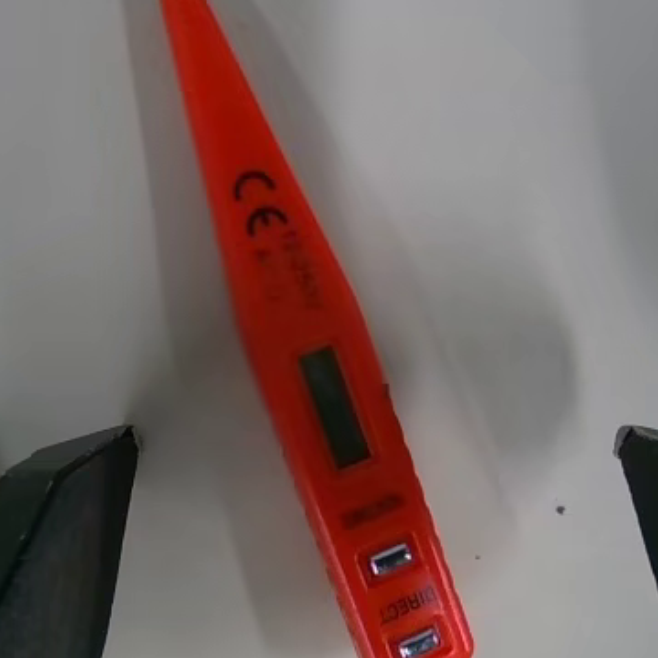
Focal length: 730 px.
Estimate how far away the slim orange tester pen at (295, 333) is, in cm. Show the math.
Physical size: about 1.6 cm
Opposite edges: (247, 351), (360, 310)
Size in the image = sqrt((360 - 247)^2 + (351 - 310)^2) = 120 px
Depth = focal length * physical size / size in the image = 730 * 1.6 / 120 = 9.7 cm
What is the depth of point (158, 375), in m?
0.10
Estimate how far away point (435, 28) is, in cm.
10.9
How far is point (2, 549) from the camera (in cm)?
6.6
